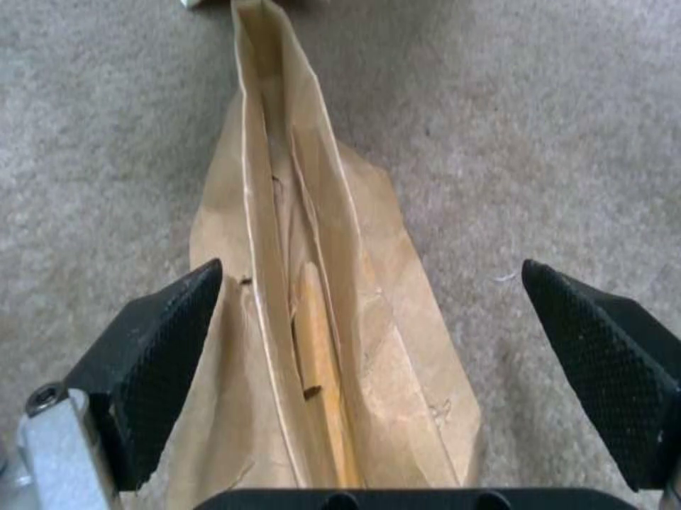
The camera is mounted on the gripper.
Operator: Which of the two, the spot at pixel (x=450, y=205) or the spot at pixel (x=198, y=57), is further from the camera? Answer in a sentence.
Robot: Checking the spot at pixel (x=450, y=205) against the spot at pixel (x=198, y=57), the farther from the camera turns out to be the spot at pixel (x=198, y=57).
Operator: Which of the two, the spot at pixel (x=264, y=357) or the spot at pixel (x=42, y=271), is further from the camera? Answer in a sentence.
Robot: Checking the spot at pixel (x=264, y=357) against the spot at pixel (x=42, y=271), the farther from the camera turns out to be the spot at pixel (x=42, y=271).
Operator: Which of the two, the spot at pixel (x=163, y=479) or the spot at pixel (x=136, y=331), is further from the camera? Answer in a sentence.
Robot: Checking the spot at pixel (x=163, y=479) against the spot at pixel (x=136, y=331), the farther from the camera turns out to be the spot at pixel (x=163, y=479).
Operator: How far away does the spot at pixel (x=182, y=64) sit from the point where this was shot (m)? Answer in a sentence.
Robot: Looking through the camera, the spot at pixel (x=182, y=64) is about 0.222 m away.
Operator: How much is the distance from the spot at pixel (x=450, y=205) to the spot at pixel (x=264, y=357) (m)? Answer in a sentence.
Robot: As the crow flies, the spot at pixel (x=450, y=205) to the spot at pixel (x=264, y=357) is 0.106 m.
